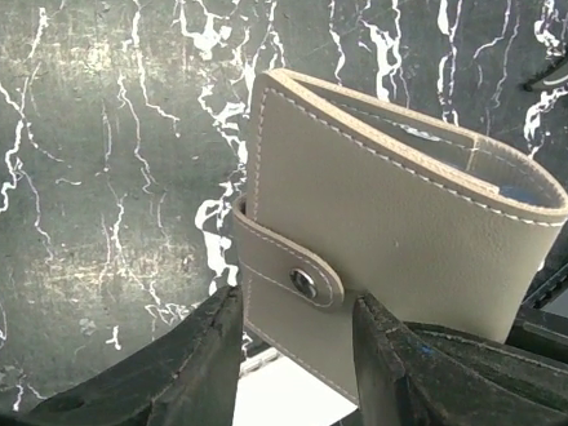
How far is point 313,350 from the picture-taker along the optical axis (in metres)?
0.166

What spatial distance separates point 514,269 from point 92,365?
30.1cm

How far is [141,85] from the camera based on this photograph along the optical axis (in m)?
0.336

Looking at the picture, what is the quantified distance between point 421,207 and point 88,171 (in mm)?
256

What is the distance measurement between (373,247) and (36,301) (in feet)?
0.859

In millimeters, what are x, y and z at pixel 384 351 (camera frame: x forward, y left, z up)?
(101, -18, -25)

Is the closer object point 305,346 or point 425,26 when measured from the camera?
point 305,346

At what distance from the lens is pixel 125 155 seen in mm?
339

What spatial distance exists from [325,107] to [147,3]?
24.2 centimetres

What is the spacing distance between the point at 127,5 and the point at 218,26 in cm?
5.5

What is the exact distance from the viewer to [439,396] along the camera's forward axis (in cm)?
7.8

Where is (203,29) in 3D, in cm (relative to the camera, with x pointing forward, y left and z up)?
(34.5, 4.8, 11.1)

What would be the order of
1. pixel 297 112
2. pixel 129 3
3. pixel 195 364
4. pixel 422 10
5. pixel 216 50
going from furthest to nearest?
pixel 422 10
pixel 216 50
pixel 129 3
pixel 297 112
pixel 195 364

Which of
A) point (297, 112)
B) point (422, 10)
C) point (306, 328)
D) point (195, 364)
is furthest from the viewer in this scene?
point (422, 10)

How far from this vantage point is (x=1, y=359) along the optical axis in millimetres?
329

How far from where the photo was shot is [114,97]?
0.331 metres

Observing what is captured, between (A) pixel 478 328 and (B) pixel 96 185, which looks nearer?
(A) pixel 478 328

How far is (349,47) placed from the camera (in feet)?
1.268

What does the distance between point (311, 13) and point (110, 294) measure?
223 millimetres

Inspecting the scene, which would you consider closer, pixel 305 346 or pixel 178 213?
pixel 305 346

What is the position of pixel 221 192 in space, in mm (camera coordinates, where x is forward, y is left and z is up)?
(367, 40, 13)

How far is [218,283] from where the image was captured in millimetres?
377

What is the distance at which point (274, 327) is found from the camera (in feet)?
0.566
